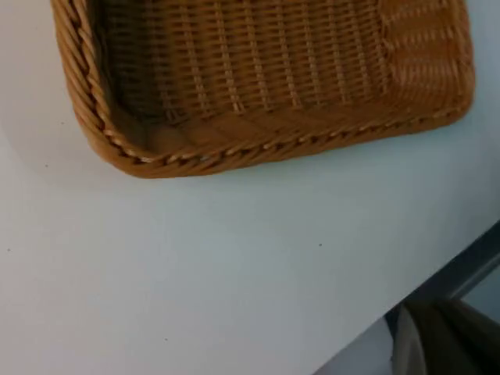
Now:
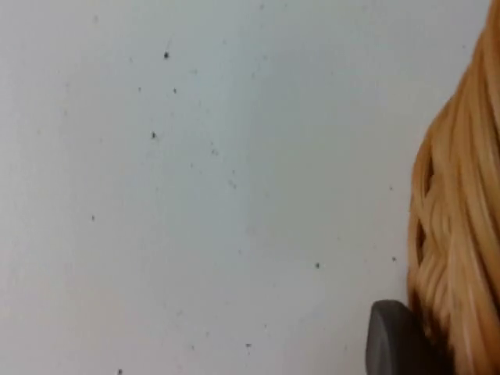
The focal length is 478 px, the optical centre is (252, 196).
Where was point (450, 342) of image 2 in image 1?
on the gripper
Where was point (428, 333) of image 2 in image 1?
on the gripper
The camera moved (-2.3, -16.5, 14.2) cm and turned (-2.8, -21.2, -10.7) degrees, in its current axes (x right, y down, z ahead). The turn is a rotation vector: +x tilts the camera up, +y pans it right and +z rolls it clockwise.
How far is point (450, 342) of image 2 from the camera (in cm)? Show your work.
Same point in image 1: it moves with the camera, so can't triangulate
Depth ≈ 10.2 cm
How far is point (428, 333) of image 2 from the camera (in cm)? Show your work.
Same point in image 1: it moves with the camera, so can't triangulate
Depth ≈ 11.0 cm
